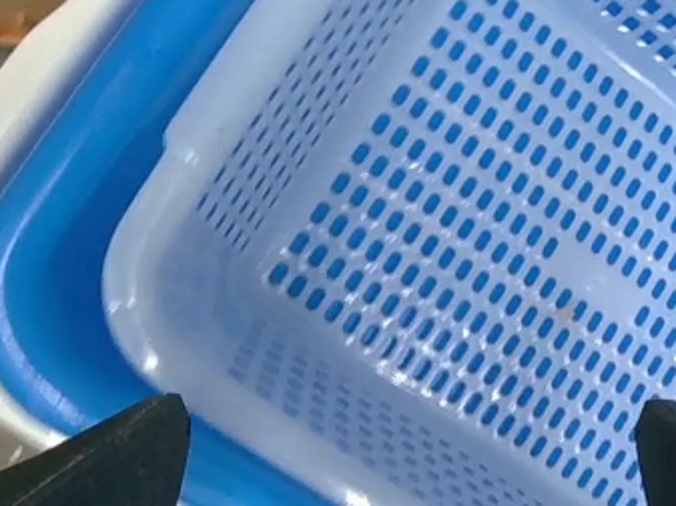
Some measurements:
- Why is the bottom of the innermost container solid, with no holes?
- It actually has many holes.
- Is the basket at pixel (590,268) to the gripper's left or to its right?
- That's right.
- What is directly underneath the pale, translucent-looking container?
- A bright blue plastic container.
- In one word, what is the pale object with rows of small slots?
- Basket
